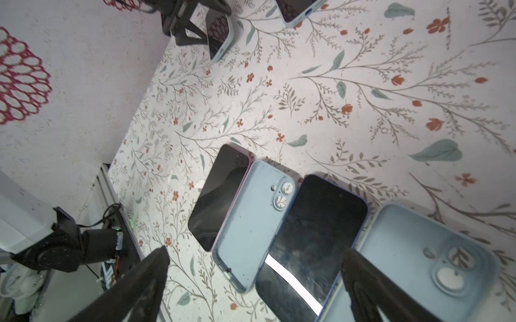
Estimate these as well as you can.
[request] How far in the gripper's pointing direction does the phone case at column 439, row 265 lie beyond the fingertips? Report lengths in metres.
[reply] About 0.028m along the axis.
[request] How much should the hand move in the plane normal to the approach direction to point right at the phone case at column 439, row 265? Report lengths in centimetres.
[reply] Move 14.7cm right and 4.9cm down.
